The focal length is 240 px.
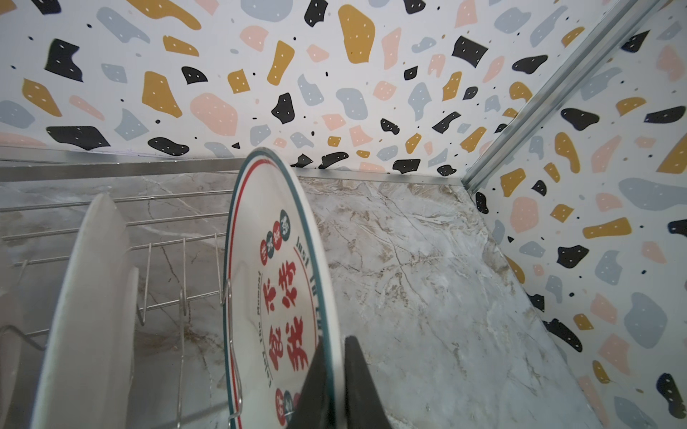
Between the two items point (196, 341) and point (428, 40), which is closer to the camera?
point (196, 341)

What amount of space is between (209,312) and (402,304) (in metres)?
0.224

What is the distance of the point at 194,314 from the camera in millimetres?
243

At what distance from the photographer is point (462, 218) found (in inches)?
17.13

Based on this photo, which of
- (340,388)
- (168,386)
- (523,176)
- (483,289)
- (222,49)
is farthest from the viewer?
(523,176)

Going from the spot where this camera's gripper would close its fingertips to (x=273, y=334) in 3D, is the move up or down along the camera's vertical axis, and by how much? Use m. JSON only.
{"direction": "down", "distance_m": 0.023}

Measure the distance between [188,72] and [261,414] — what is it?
0.335 m

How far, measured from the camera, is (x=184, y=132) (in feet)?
1.123

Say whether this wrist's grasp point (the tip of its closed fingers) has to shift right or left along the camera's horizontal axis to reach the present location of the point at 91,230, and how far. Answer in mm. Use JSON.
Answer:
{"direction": "left", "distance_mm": 100}

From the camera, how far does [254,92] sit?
31.8cm

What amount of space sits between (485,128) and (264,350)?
482 mm

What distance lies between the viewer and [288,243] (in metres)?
0.140

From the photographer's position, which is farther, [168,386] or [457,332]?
[457,332]

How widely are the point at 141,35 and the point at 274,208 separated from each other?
0.260 m

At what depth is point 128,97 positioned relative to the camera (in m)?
0.295

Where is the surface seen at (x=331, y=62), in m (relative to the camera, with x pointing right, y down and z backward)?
(-0.008, -0.180, -0.307)

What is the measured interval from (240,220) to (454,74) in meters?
0.351

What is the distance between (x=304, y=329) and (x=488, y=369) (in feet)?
0.946

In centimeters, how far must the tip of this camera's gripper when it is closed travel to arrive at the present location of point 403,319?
23.1

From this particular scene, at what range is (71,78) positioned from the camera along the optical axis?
269mm

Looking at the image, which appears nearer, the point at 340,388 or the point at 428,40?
the point at 340,388

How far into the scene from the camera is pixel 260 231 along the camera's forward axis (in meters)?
0.173

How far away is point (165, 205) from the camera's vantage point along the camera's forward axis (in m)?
0.301

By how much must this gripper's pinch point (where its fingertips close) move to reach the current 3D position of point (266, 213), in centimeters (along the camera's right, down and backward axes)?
(-4.8, -5.0, -6.9)

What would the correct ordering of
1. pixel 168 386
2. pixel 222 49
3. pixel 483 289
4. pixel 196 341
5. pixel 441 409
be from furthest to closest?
pixel 483 289, pixel 222 49, pixel 441 409, pixel 196 341, pixel 168 386

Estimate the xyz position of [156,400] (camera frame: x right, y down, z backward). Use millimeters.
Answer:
(-152, 147, -201)

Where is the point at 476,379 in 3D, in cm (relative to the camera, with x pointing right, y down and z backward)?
(16.2, 18.3, -28.1)
